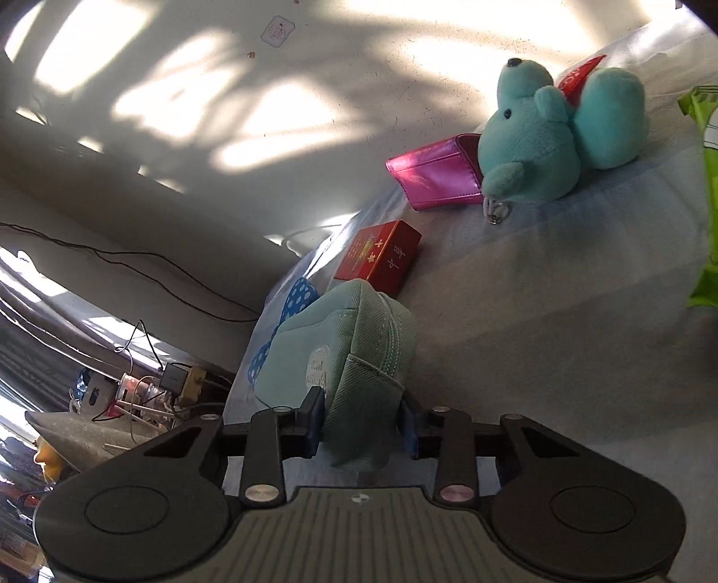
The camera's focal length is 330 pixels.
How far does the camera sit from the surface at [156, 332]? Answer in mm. 600 mm.
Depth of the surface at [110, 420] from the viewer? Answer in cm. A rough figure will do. 63 cm.
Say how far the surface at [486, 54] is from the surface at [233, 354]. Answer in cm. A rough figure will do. 70 cm.
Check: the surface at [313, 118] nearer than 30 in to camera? Yes.
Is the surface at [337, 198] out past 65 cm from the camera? No.
